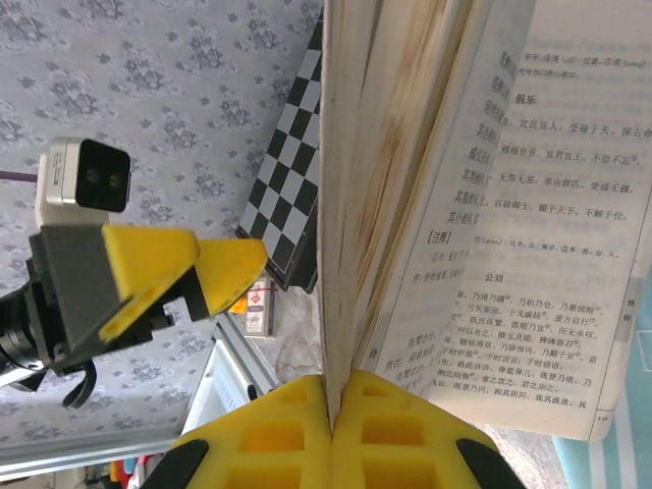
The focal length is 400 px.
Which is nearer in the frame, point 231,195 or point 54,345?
point 54,345

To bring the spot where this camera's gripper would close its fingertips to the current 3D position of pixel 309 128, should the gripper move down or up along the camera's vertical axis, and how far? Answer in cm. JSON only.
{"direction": "up", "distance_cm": 18.8}

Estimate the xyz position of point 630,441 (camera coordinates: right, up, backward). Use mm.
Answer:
(169, -111, -221)

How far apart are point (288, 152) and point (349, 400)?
0.507 m

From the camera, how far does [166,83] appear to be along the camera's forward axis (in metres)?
0.520

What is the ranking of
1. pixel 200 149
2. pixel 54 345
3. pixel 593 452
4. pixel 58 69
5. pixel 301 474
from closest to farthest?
pixel 301 474 → pixel 54 345 → pixel 593 452 → pixel 58 69 → pixel 200 149

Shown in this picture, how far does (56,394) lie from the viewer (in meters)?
0.610

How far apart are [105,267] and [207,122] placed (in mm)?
444

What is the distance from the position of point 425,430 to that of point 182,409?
80.4 cm

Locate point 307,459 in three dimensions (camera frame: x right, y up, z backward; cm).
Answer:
(-0.3, -3.2, -5.9)

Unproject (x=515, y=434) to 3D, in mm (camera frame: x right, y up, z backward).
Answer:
(147, -149, -308)

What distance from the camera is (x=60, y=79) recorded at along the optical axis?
45.9cm

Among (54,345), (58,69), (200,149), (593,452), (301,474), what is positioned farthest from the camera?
(200,149)

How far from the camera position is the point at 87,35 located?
45.6cm

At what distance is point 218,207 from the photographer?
63.1 centimetres

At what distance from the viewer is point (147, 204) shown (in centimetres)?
57.0

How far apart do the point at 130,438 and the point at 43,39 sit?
637 millimetres

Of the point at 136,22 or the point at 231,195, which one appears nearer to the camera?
the point at 136,22

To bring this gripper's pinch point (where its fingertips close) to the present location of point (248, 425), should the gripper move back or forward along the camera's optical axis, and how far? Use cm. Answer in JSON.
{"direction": "back", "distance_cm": 2.4}

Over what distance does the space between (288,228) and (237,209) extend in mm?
163

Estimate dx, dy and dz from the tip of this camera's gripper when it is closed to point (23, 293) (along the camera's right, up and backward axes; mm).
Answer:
(-147, 12, -95)

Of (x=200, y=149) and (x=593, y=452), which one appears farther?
(x=200, y=149)

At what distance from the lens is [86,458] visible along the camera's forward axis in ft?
2.135

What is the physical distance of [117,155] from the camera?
244mm

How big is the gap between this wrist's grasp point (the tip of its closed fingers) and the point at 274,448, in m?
0.024

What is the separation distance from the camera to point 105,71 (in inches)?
18.84

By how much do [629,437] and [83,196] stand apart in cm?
33.7
